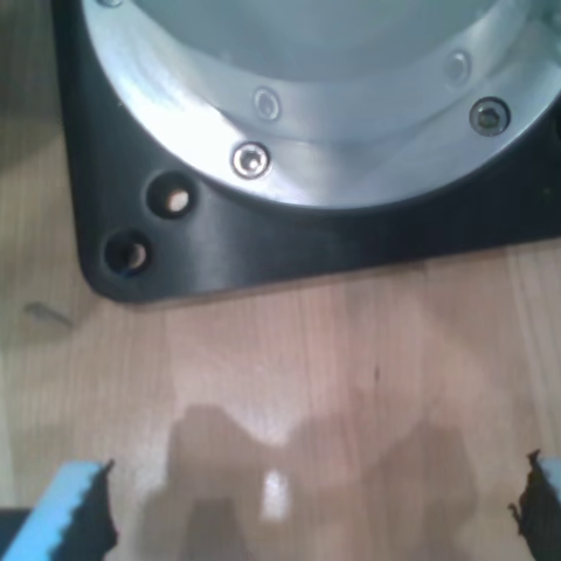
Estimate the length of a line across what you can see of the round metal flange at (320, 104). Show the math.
Physical size ≈ 9.3 cm
Edges: (124, 104), (549, 104)
Apparent size = 549 - 124 = 425 px
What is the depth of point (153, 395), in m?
0.174
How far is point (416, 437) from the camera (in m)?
0.166
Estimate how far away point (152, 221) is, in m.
0.173
